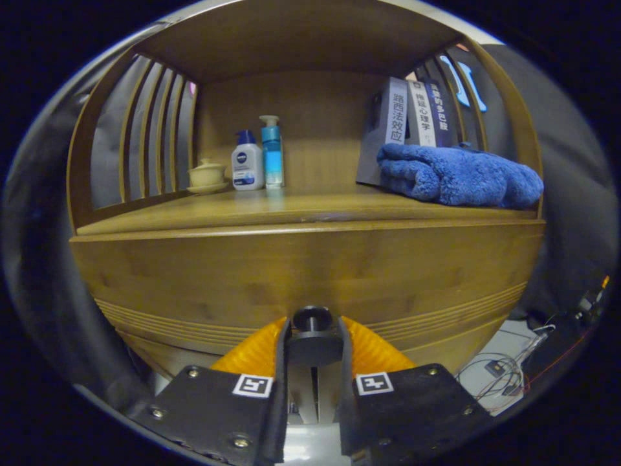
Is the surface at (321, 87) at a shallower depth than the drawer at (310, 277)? no
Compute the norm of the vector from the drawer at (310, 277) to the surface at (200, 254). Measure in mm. 72 mm
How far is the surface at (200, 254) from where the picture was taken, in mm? 121 mm
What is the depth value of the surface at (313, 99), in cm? 41.4 cm
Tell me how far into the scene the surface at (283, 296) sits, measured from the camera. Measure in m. 0.133 m
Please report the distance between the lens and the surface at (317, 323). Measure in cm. 13.1 cm
